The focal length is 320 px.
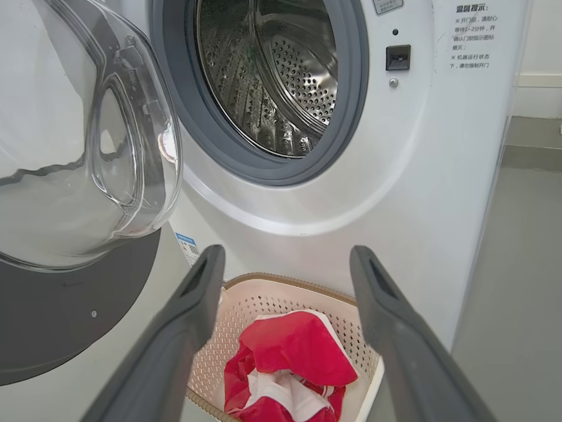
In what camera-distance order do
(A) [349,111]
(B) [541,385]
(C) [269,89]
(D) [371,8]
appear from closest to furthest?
1. (D) [371,8]
2. (A) [349,111]
3. (B) [541,385]
4. (C) [269,89]

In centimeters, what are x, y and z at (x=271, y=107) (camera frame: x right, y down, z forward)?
(-1.7, -19.4, 58.9)

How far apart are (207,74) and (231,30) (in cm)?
9.1

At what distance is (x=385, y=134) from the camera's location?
325 mm

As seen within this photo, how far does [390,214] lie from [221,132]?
302 mm

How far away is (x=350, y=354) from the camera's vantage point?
1.607 feet

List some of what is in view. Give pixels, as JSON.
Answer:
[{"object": "steel drum", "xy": [278, 67]}]

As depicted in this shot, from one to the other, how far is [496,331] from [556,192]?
51.6 cm

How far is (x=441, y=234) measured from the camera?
333 mm

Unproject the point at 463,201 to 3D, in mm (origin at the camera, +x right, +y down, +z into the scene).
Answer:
(173, -8, 301)

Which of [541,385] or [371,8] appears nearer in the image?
[371,8]

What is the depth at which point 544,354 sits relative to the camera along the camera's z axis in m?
0.474

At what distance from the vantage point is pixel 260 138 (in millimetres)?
557

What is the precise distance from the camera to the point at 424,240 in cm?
35.0

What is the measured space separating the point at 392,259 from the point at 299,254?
15.4 cm

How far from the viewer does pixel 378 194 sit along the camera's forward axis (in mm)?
357

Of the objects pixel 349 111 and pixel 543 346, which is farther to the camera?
pixel 543 346

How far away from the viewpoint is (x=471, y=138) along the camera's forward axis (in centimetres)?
26.6
